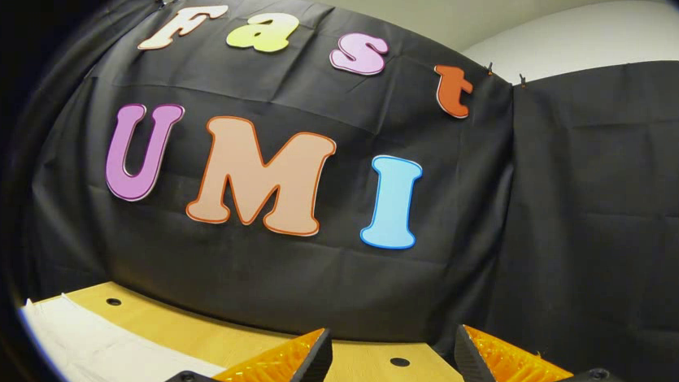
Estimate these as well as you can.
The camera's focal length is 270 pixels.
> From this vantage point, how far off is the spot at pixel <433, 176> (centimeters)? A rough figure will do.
~78 cm
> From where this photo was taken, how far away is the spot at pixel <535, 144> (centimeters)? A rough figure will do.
~83 cm
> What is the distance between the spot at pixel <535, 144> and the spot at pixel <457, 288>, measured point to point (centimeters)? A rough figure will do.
~74 cm
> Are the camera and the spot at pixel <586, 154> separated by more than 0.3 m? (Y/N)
Y
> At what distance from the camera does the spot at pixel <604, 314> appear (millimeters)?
~387 mm
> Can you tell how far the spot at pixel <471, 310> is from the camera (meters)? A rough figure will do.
~0.73 m
